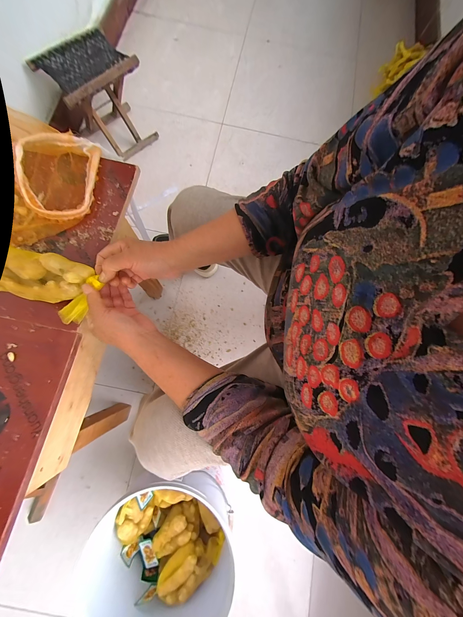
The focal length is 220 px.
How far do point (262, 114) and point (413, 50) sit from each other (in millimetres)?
816

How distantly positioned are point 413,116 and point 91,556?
933 millimetres

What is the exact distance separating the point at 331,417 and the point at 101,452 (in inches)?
32.81

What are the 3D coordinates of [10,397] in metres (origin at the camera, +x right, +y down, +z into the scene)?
(-0.309, 0.124, 0.312)

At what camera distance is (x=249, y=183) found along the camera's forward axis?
1.010m

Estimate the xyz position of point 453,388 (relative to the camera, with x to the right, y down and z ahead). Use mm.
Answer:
(129, 46, 130)

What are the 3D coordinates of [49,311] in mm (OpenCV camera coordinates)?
(-277, 4, 340)

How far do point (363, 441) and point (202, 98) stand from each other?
1.525 meters

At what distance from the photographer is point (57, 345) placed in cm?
33.1

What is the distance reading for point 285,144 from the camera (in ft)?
3.588

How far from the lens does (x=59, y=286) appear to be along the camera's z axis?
31.0 centimetres

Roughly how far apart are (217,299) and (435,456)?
756 millimetres

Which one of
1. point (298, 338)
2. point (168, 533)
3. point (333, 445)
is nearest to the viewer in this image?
point (333, 445)

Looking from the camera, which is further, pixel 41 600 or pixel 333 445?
pixel 41 600

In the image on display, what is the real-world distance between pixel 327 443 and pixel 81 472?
868 millimetres

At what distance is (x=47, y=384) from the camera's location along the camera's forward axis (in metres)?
0.317

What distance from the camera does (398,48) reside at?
1.139 metres

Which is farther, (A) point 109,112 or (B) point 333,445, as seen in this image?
(A) point 109,112

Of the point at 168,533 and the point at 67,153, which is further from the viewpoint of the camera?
the point at 168,533

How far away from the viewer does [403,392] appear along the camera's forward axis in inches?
5.52

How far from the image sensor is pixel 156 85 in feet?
3.668

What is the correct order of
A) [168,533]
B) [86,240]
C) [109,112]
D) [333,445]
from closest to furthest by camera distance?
[333,445]
[86,240]
[168,533]
[109,112]

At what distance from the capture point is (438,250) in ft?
0.456
